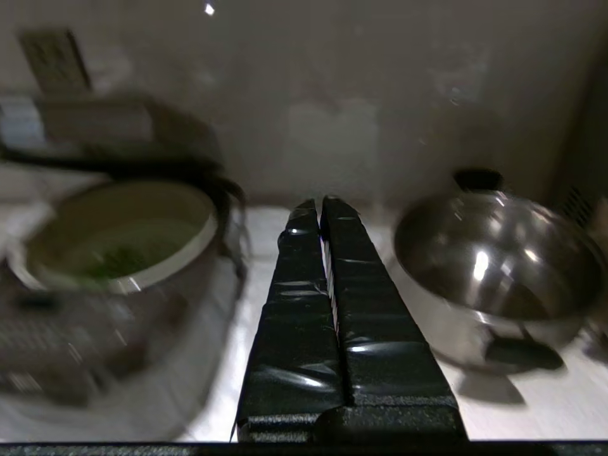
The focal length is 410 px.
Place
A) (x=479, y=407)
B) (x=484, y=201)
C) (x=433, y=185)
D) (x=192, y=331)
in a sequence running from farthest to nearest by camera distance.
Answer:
(x=433, y=185)
(x=484, y=201)
(x=479, y=407)
(x=192, y=331)

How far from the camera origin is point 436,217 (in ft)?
1.97

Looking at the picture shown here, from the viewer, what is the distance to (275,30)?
22.03 inches

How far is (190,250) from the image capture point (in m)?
0.44

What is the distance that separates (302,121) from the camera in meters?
0.64

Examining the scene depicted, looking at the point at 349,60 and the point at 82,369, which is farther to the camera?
the point at 349,60

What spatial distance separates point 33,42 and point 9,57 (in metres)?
0.06

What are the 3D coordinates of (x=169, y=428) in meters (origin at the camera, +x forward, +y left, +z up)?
(0.402, 0.135, -0.202)

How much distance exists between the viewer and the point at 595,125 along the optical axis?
53.5 centimetres

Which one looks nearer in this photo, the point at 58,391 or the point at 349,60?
the point at 58,391

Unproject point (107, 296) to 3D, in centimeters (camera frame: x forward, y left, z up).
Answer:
(34.9, 17.1, -6.0)

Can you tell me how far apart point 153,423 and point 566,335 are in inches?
16.58

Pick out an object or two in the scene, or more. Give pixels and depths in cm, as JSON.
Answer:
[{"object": "shiny steel pan", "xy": [496, 278], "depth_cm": 58.0}]

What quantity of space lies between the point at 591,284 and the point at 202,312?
17.32 inches

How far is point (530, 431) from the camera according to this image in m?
0.43

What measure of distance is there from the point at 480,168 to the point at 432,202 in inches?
4.86

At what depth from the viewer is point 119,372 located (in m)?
0.32

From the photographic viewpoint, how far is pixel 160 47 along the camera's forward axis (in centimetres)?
59.1
